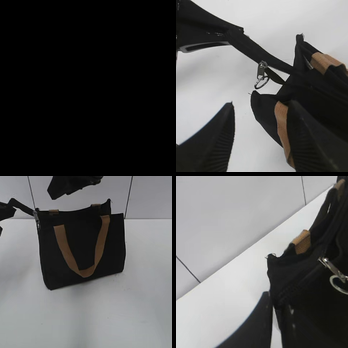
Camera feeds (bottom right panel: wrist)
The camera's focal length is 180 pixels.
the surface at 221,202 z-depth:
44 cm
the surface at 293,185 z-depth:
54 cm
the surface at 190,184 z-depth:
38 cm
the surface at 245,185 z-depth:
46 cm
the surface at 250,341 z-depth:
7 cm
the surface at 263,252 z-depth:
48 cm
